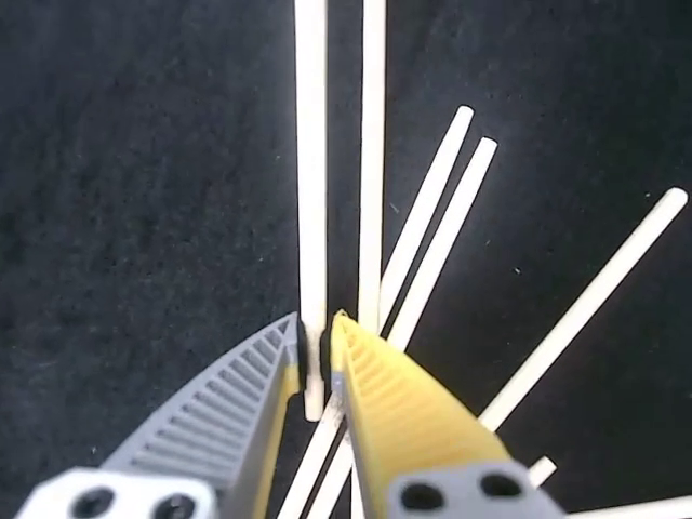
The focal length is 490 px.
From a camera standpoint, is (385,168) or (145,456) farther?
(385,168)

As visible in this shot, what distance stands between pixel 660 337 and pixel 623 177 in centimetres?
4.9

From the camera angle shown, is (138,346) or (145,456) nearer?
(145,456)

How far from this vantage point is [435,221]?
0.14 metres

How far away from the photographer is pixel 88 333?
0.449 feet

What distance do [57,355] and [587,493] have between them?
0.16m

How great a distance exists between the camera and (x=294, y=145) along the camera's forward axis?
0.13 m

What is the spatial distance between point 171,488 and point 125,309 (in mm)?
76

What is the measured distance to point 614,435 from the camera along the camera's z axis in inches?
5.84

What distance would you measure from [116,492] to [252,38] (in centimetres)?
10.8

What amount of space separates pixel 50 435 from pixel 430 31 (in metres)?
0.15

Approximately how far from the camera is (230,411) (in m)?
0.09

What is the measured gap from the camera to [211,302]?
138 mm

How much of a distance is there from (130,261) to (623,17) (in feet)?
0.49

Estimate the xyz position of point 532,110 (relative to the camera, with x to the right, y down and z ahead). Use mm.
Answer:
(54, -39, 135)

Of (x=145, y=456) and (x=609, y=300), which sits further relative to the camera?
(x=609, y=300)

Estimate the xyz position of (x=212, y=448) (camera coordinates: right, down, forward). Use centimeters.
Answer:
(-2.1, 3.3, 8.5)

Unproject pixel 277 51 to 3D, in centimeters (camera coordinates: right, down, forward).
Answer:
(-1.5, -5.3, 13.0)

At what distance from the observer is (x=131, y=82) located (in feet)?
0.42

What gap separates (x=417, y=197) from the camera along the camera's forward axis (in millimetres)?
137

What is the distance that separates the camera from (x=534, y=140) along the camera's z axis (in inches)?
5.35
